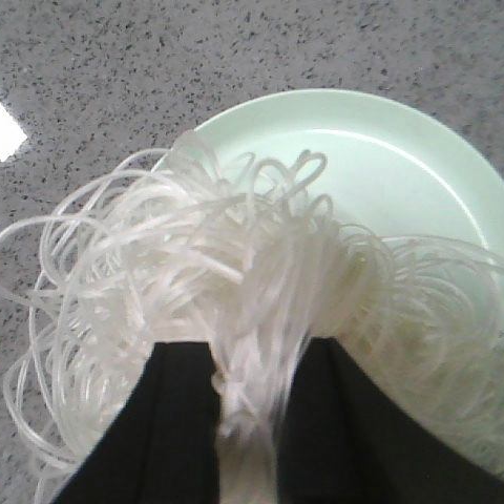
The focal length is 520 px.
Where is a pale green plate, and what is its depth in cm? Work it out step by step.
Position in the image: (401, 175)
Opposite edges: (365, 224), (407, 107)
Size in pixels = sqrt((407 - 365)^2 + (224 - 107)^2) = 124 px
Actual size: about 5.5 cm
Depth = focal length * actual size / size in pixels = 520 * 5.5 / 124 = 23.1 cm
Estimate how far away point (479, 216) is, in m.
0.223
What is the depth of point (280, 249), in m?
0.120
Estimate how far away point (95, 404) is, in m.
0.155
